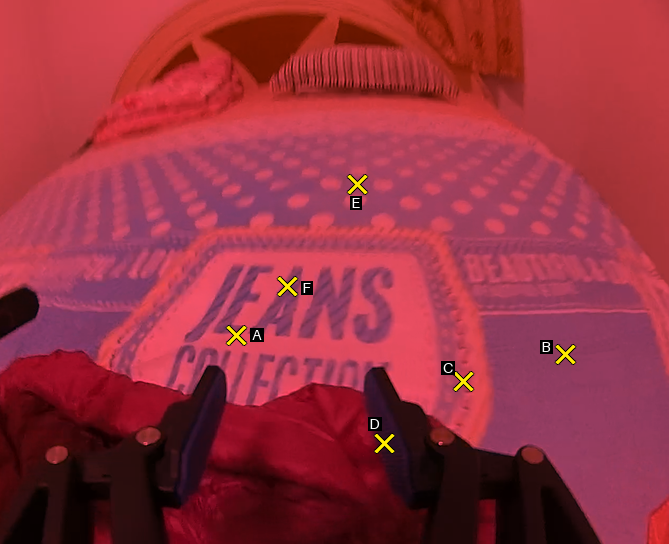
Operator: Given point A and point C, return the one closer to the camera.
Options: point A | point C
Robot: point C
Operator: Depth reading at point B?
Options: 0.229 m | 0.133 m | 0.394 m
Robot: 0.229 m
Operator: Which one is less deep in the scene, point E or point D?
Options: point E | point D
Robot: point D
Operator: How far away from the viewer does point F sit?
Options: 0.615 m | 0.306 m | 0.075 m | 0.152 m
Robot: 0.306 m
